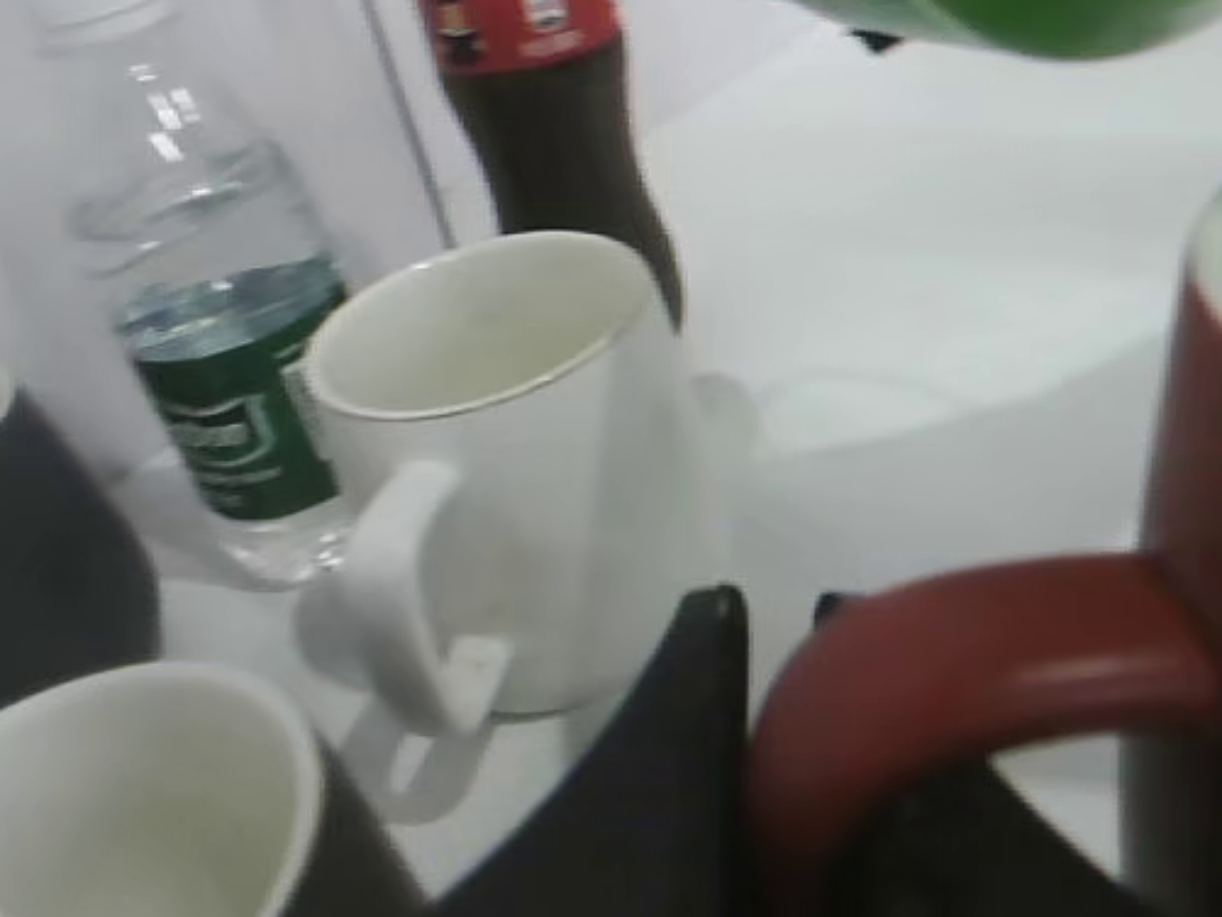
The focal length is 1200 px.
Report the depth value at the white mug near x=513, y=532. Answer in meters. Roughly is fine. 0.26 meters
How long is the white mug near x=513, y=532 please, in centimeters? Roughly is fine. 12 centimeters
